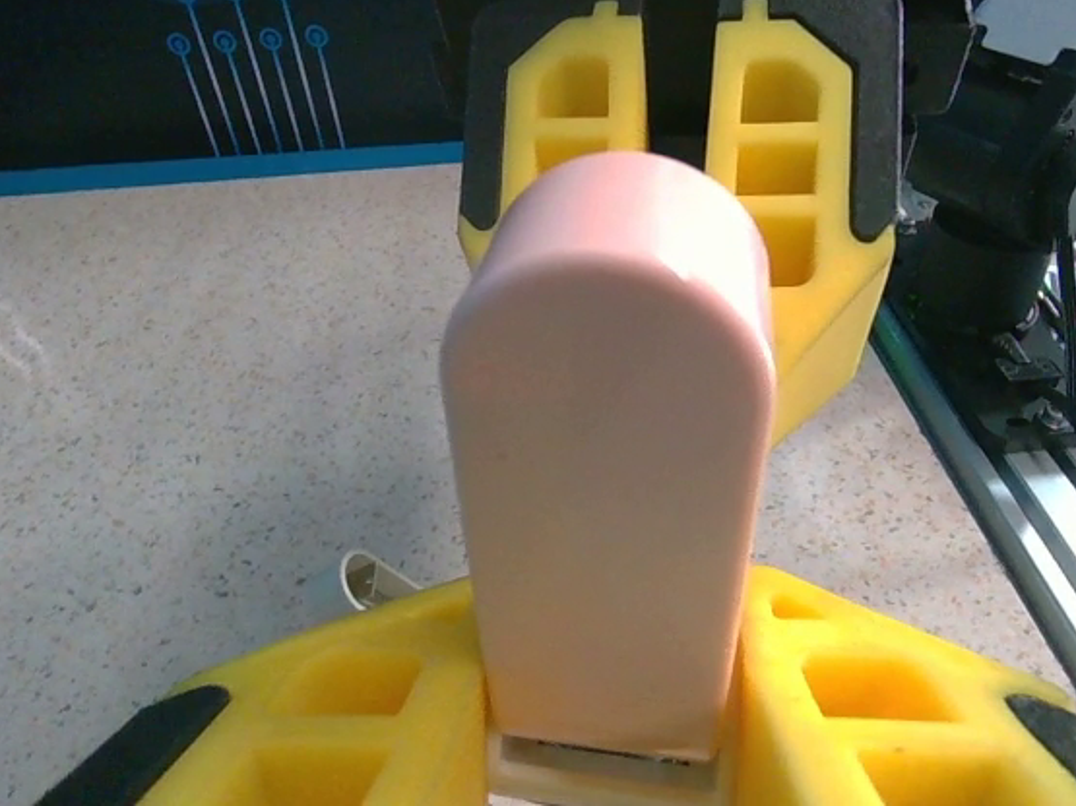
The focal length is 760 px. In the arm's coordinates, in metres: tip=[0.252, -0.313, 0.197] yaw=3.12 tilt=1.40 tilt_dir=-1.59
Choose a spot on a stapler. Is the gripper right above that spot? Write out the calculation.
Stapler: pixel (613, 458)
Where the gripper would land: below the picture
Offset right in the picture ≈ 0.002 m
Offset up in the picture ≈ -0.021 m (measured parallel to the ground, though from here the point appears above the landing spot)
Picture right, in the arm's axes = (cos(yaw), sin(yaw)) = (cos(3.12), sin(3.12)) = (-1.000, 0.022)
Picture up, in the arm's axes = (-sin(yaw), cos(yaw)) = (-0.022, -1.000)
Move = offset right × picture right + offset up × picture up = 0.002 × (-1.000, 0.022) + (-0.021) × (-0.022, -1.000) = (-0.002, 0.021) m
Target = tip + move = (0.252, -0.313) + (-0.002, 0.021) = (0.250, -0.292) m
Length of the move = √((-0.002)² + 0.021²) = 0.021 m
Lined up (within 0.02 m)? 0.021 ≥ 0.02, so no
